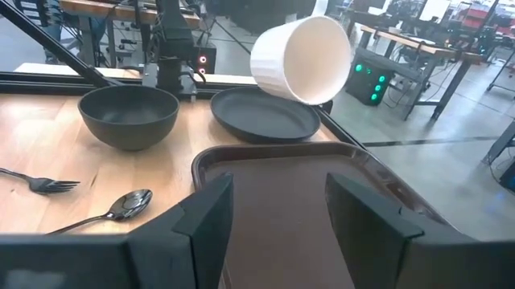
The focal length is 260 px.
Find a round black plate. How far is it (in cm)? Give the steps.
Pixel: (265, 115)
Edge pixels: (211, 100), (310, 135)
Size in pixels = sqrt((310 - 211)^2 + (135 - 100)^2) = 105 px
Physical size ≈ 23.4 cm
Depth = focal length * physical size / size in pixels = 260 * 23.4 / 105 = 57.9 cm
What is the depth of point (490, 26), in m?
3.040
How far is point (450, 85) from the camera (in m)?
3.219
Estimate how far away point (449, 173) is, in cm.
229.7
